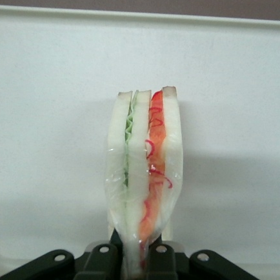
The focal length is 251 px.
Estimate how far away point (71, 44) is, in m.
0.231
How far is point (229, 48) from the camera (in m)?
0.236
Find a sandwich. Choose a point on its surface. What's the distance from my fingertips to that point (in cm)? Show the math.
Where the fingertips would meet: at (140, 229), depth: about 16.3 cm
Sandwich: at (144, 179), depth: about 12.8 cm
Ahead = object depth - fingertip depth = 12.8 - 16.3 = -3.5 cm
Right of the fingertips: about 0.5 cm
Down from the fingertips: about -3.7 cm
Distance = sqrt(ahead^2 + right^2 + down^2) = sqrt((-3.5)^2 + 0.5^2 + (-3.7)^2) = 5.1 cm
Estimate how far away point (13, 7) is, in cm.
22.4
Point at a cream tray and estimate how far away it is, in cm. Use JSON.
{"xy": [274, 133], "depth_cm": 25.1}
